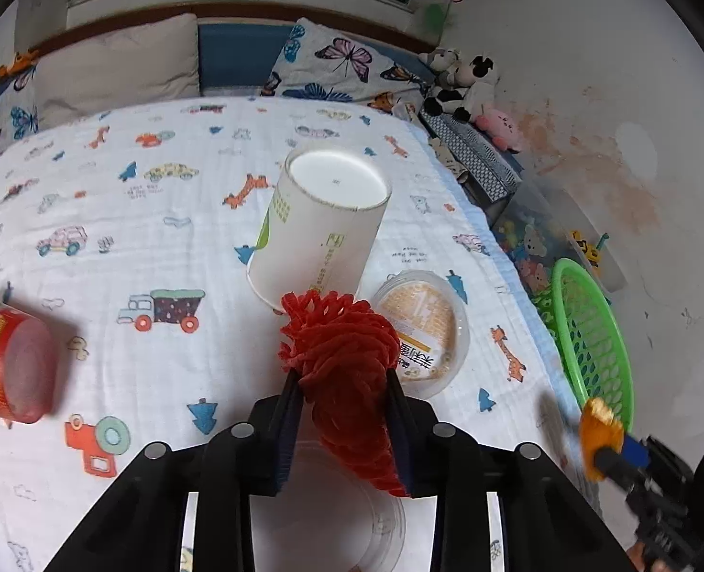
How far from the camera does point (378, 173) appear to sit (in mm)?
144

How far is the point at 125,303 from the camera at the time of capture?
14.0 cm

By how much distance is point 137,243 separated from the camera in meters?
0.165

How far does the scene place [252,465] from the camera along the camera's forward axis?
0.206 feet

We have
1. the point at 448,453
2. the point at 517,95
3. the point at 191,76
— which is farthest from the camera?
the point at 517,95

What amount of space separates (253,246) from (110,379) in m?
0.128

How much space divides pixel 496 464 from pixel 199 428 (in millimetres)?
133

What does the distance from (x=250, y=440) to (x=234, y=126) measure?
1.065 feet

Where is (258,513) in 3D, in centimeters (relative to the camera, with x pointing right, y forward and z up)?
(-4.5, 10.6, -11.0)

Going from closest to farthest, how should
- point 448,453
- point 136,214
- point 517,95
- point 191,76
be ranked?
point 448,453, point 136,214, point 191,76, point 517,95

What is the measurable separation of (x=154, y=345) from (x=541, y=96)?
1.339m

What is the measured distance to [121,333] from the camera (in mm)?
130

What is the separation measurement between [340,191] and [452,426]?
103 millimetres

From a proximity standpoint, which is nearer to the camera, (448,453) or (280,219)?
(448,453)

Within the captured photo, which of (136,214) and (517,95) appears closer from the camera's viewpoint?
(136,214)

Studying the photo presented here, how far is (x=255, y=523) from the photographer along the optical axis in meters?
0.103

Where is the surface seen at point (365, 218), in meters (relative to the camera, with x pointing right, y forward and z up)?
(0.006, 0.128, 0.030)

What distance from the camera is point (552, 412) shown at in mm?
199

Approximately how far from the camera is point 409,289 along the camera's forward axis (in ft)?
0.517

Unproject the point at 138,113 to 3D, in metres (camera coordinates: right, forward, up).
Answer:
(-0.268, 0.254, 0.227)

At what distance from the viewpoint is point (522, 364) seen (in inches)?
8.53

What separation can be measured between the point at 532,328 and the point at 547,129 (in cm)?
104.4

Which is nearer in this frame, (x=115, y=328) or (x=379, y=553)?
(x=379, y=553)
